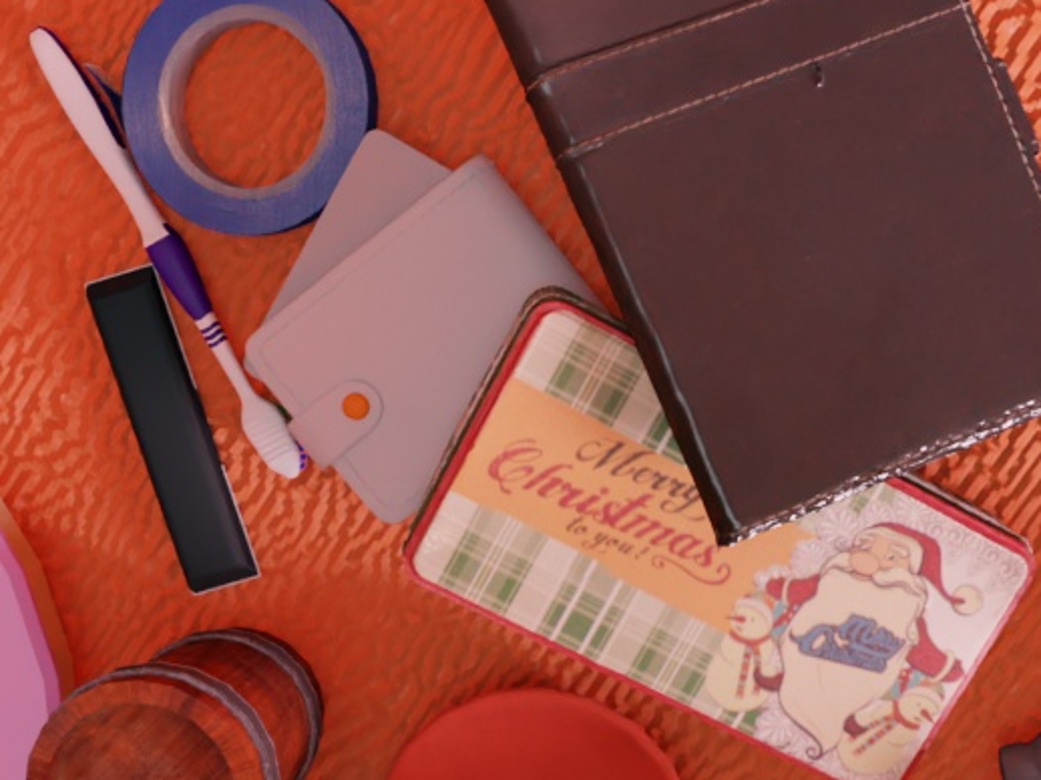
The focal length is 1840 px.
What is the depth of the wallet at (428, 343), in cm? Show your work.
Edges: (513, 189), (297, 443)
Physical size across the view: about 12.1 cm
Size in the image = sqrt((513 - 297)^2 + (443 - 189)^2) = 333 px
Depth = focal length * physical size / size in the image = 1840 * 12.1 / 333 = 66.9 cm
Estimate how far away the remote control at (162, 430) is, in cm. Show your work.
Edges: (115, 273), (225, 588)
Physical size across the view: about 12.6 cm
Size in the image = sqrt((225 - 115)^2 + (588 - 273)^2) = 334 px
Depth = focal length * physical size / size in the image = 1840 * 12.6 / 334 = 69.4 cm
